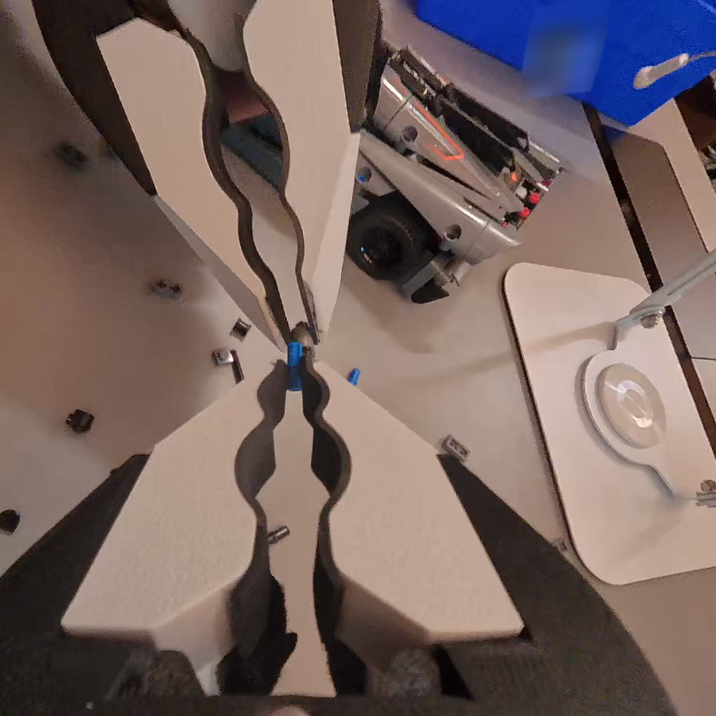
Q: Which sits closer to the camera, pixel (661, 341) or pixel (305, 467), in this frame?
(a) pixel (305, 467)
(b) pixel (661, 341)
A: a
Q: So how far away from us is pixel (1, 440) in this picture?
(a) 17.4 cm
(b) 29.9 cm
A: a
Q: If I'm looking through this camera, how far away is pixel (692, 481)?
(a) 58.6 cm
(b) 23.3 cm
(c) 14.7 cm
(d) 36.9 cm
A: d
